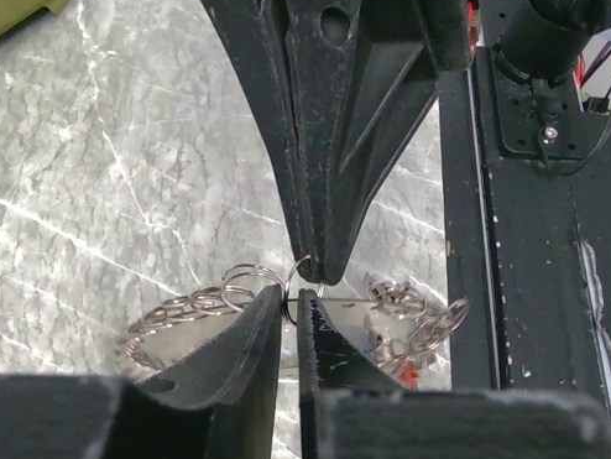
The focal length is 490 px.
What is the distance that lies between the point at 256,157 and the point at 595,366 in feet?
0.90

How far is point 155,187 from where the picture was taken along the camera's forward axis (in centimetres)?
35.7

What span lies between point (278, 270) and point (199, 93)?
0.17 meters

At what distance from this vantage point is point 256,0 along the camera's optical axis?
4.58 inches

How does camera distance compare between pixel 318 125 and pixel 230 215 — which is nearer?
pixel 318 125

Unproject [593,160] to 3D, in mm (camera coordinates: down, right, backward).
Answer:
(-55, 227, -379)

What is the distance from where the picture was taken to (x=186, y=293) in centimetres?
32.2

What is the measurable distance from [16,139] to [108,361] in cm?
19.5

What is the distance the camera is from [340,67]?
11.7 centimetres

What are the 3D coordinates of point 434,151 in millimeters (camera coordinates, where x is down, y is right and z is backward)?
(-61, 101, -381)

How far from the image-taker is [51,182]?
1.168 feet

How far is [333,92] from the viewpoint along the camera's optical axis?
0.12m

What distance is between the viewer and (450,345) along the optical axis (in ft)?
1.04

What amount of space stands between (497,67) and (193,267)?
0.995ft

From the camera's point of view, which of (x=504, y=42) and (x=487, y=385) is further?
(x=504, y=42)

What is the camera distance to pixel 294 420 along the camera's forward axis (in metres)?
0.29

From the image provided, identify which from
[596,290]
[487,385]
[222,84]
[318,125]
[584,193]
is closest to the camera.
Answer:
[318,125]

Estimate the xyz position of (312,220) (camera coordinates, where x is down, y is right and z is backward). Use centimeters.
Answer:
(-0.2, 0.2, -14.2)

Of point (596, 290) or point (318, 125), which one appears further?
point (596, 290)

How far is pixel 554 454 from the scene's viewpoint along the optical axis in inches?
1.19

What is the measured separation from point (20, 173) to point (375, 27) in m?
0.32

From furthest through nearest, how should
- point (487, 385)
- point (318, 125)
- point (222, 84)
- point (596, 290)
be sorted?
point (222, 84) → point (596, 290) → point (487, 385) → point (318, 125)

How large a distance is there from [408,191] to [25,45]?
0.34m
